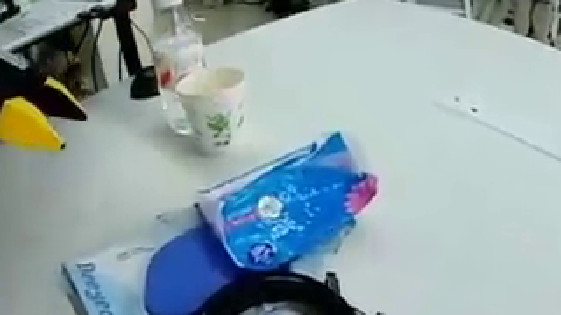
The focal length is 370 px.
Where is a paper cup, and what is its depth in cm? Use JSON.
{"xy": [211, 95], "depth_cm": 35.7}
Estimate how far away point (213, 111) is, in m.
0.369
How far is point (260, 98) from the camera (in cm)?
51.2
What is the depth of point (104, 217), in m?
0.351
